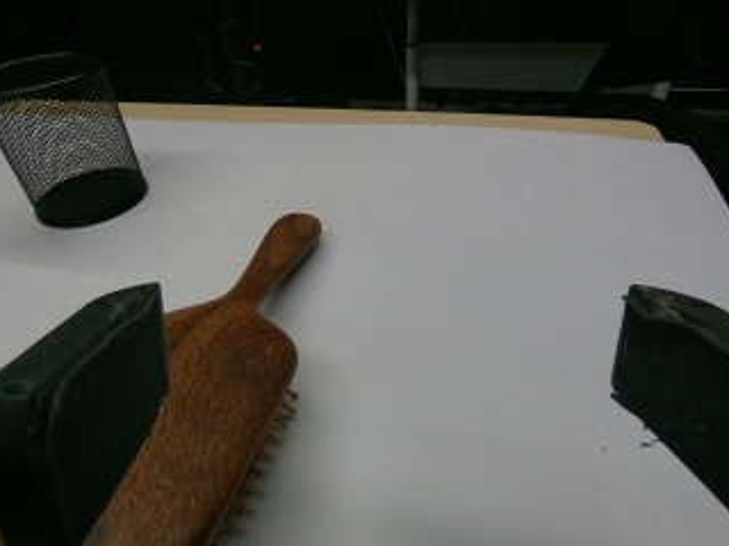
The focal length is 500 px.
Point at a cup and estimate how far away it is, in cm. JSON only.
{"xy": [42, 96], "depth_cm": 29.7}
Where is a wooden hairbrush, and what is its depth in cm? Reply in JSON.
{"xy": [231, 349], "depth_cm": 19.1}
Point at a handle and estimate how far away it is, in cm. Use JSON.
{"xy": [290, 237], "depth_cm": 27.9}
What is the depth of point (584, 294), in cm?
25.5
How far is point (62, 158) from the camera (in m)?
0.322
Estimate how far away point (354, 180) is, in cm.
37.0
